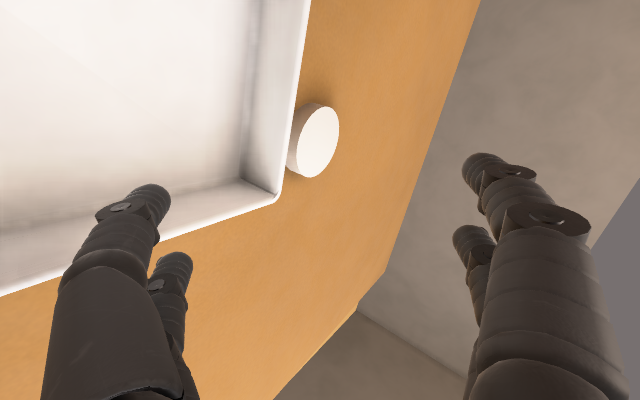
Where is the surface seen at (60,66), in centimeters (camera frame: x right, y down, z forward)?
(-13.7, -7.0, 15.1)

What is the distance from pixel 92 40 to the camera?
0.157 metres

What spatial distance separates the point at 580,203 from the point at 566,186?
0.122 metres

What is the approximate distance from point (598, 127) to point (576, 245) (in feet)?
7.030

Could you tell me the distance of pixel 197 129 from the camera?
230 mm

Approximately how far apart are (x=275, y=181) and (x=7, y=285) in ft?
0.585

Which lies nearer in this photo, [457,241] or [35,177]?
[457,241]

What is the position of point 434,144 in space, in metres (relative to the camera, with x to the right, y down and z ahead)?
(0.824, -0.399, 2.055)

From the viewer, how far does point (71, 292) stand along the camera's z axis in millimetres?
62

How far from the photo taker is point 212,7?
0.204 meters

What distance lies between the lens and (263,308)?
1.467ft

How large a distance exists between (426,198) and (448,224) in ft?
0.811

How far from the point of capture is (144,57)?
18.1 centimetres

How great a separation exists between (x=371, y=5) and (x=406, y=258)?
2232mm

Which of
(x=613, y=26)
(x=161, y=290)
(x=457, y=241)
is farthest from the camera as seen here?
(x=613, y=26)

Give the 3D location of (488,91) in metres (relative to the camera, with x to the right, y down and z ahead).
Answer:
(1.065, -0.686, 1.807)

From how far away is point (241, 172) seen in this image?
0.940 ft

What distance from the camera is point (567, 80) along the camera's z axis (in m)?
1.594

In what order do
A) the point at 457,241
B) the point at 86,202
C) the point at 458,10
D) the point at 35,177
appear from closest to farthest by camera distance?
1. the point at 457,241
2. the point at 35,177
3. the point at 86,202
4. the point at 458,10

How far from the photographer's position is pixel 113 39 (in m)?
0.165

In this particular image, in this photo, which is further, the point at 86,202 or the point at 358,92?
the point at 358,92

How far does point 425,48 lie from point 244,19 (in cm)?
49.6

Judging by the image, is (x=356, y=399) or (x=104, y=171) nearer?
(x=104, y=171)
